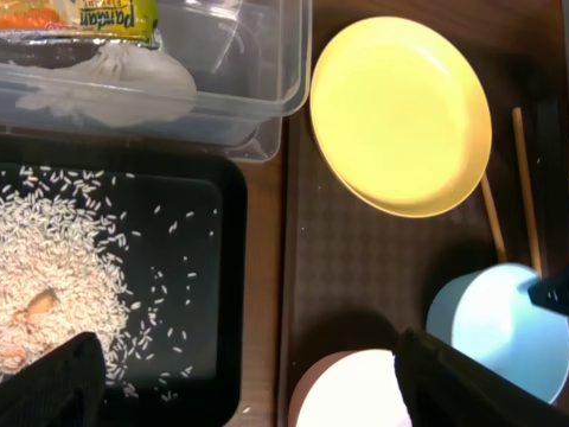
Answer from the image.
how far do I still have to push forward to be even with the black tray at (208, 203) Approx. 20.9 centimeters.
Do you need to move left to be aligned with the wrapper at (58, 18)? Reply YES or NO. YES.
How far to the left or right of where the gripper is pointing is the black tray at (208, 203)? 3.0 centimeters to the left.
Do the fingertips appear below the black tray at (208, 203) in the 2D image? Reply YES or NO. YES.
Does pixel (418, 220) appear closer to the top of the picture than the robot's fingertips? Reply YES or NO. YES.
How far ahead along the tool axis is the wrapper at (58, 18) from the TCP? Approx. 24.1 centimeters.
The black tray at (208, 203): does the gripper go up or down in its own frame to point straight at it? Down.
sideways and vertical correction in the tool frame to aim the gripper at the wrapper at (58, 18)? 13.6 centimeters to the left, 7.8 centimeters up.
